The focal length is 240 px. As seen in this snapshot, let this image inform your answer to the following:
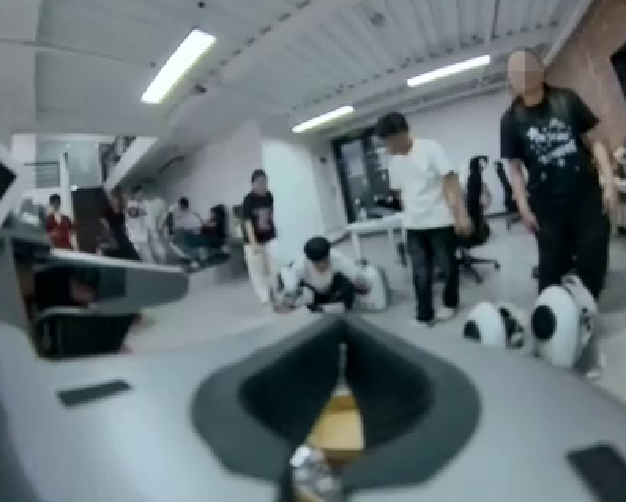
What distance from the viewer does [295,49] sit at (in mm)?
2124

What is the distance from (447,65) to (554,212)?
9.880 feet

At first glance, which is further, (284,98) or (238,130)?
(238,130)

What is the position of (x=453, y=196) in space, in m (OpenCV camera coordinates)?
(0.815, -0.291, 1.196)

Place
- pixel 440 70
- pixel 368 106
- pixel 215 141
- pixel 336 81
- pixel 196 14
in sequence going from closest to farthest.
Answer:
pixel 196 14 < pixel 440 70 < pixel 336 81 < pixel 368 106 < pixel 215 141

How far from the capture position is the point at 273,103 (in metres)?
3.47

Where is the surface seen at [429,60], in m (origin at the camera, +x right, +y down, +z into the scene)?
(1.679, -2.729, 2.452)

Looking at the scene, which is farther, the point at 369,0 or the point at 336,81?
the point at 336,81

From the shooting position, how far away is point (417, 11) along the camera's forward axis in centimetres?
152.7

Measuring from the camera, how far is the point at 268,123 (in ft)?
12.76

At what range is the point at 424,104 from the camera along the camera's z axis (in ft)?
11.74

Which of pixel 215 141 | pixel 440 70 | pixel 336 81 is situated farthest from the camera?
pixel 215 141

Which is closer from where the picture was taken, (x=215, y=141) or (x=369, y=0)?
(x=369, y=0)

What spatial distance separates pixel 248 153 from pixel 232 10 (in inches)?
103.26

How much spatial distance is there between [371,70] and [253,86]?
178.6cm

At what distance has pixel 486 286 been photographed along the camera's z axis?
1.81 meters

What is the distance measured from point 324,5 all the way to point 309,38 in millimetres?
660

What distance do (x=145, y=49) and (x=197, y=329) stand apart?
288.7 cm

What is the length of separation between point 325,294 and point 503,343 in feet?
4.23

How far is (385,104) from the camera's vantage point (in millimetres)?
3646

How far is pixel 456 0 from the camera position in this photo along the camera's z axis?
4.202 feet

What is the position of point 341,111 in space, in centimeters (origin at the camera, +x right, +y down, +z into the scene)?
(41.8, -220.6, 328.7)

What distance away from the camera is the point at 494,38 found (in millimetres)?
1823
